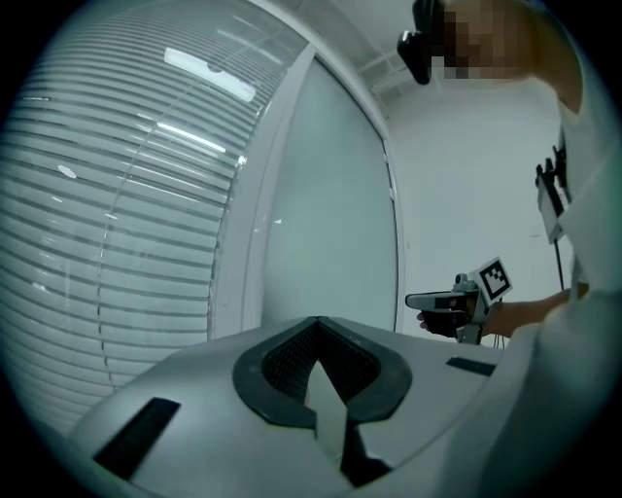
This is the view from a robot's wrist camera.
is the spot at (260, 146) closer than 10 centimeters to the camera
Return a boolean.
False

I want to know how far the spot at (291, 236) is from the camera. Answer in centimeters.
30 centimeters.

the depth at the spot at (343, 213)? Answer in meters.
0.47 meters.

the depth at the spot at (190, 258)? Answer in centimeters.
15 centimeters.

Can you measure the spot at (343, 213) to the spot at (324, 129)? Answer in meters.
0.31 meters.

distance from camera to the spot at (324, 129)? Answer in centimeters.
43 centimeters.

